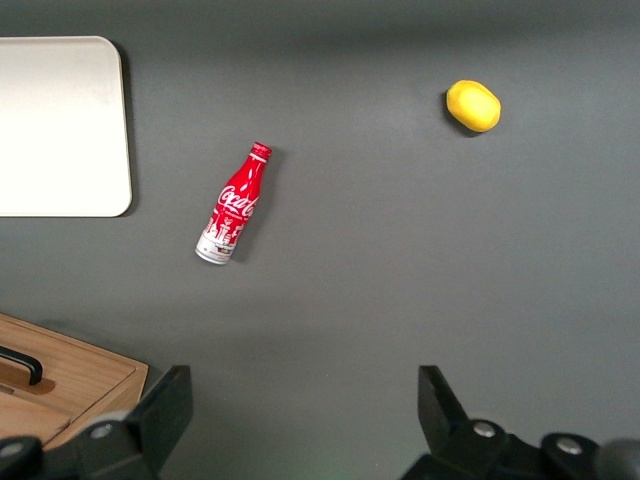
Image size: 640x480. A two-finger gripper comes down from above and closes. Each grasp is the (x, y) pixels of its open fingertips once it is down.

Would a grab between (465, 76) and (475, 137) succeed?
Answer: Yes

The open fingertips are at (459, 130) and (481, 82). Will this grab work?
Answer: Yes

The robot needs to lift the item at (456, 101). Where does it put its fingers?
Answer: [[453, 126], [489, 87]]

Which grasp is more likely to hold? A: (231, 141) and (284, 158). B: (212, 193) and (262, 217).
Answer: B

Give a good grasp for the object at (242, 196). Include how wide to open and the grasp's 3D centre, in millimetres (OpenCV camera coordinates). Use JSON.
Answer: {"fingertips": [[217, 192], [259, 214]], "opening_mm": 73, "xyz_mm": [-133, -58, 597]}

